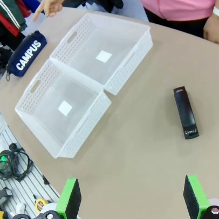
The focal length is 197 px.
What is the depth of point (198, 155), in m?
0.413
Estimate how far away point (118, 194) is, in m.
0.453
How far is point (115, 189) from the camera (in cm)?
46.1
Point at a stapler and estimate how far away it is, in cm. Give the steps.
Pixel: (186, 112)
Opposite edges: (179, 87), (192, 138)
Span in pixels = sqrt((192 - 179)**2 + (138 - 87)**2) = 53 px
Actual span ~ 11.9 cm
Distance from the camera = focal length * actual span / span in pixels = 197 * 11.9 / 53 = 44.2 cm
